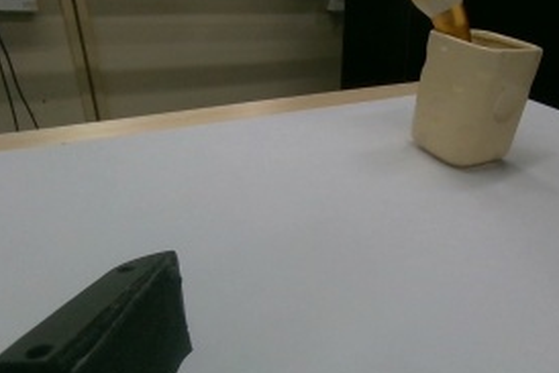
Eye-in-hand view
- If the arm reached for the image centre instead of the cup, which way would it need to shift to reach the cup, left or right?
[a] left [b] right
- b
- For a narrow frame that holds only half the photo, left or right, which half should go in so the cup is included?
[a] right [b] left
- a
